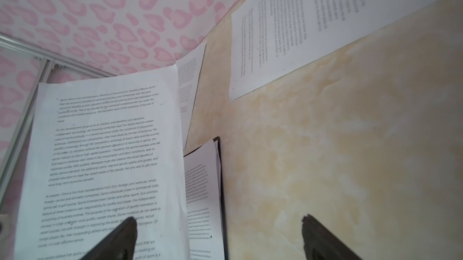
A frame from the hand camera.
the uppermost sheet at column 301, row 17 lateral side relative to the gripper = right
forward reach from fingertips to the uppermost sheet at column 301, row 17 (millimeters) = 228
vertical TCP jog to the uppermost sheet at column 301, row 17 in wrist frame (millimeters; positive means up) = 112
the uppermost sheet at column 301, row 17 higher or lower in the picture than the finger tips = higher
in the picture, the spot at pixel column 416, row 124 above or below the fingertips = above
